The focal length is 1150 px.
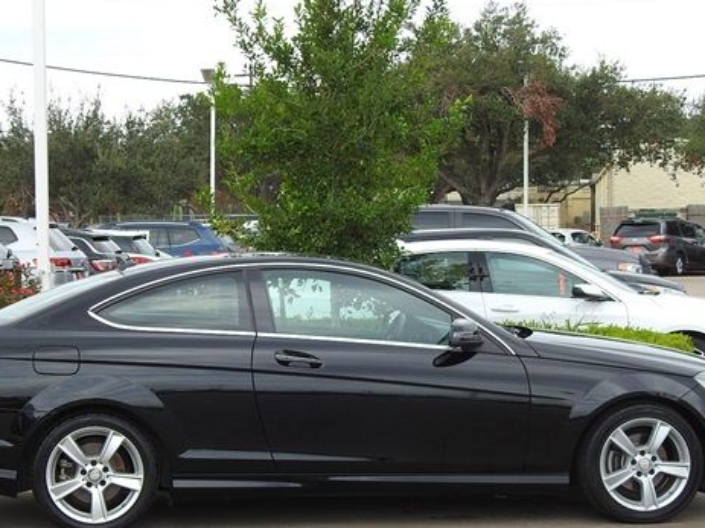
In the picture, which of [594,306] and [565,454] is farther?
[594,306]

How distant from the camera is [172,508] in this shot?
6895 millimetres

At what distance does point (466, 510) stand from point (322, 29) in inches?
189

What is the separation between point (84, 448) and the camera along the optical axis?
6.14 meters

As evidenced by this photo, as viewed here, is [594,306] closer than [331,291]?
No

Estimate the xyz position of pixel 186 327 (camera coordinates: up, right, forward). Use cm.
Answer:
(-36, -93, 642)

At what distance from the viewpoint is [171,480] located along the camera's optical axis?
245 inches

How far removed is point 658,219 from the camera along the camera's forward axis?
1356 inches

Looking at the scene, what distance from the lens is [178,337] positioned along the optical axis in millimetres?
6338

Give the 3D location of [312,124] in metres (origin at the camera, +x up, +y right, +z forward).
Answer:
(1.20, -0.34, 9.88)

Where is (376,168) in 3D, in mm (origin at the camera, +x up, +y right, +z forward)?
(837, 211, 10076)

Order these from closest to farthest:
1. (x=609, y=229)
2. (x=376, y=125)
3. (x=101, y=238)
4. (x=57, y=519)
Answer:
(x=57, y=519) < (x=376, y=125) < (x=101, y=238) < (x=609, y=229)

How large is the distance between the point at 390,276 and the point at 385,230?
3.40 m

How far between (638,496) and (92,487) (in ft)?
10.1

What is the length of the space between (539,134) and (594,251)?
18.4 m

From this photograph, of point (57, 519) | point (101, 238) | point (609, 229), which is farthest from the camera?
point (609, 229)

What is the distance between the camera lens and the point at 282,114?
9941 mm

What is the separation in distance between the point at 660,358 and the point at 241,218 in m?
4.99

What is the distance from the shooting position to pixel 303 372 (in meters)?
6.30

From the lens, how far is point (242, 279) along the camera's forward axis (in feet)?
21.4

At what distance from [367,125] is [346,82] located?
408 millimetres

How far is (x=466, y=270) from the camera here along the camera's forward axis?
1098cm

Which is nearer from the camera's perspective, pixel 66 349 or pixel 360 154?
pixel 66 349
